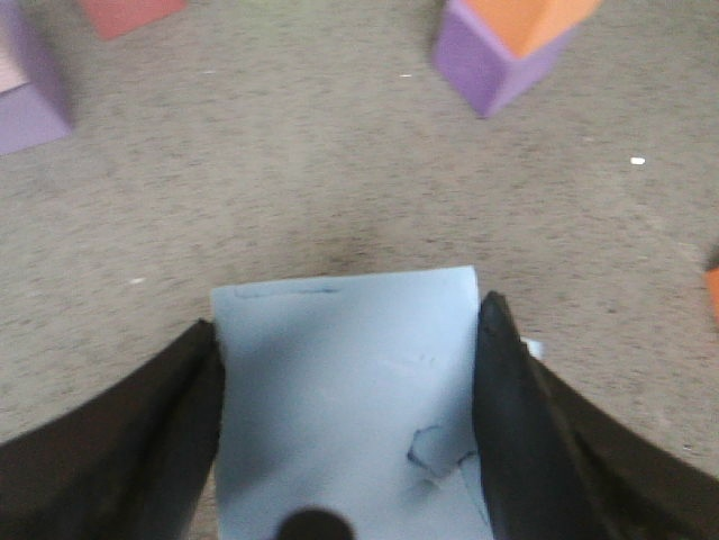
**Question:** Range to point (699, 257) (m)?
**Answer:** 0.355 m.

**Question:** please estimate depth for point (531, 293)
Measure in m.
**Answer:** Looks like 0.342 m.

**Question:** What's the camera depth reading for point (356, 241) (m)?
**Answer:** I'd say 0.347 m.

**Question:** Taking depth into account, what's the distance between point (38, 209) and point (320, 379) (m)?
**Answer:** Looks like 0.300 m.

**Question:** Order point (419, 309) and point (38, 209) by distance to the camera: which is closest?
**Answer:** That's point (419, 309).

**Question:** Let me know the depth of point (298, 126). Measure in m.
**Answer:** Close to 0.370 m.

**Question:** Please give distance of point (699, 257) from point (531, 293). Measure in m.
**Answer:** The distance is about 0.113 m.

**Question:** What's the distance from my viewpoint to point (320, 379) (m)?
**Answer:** 0.116 m or so.

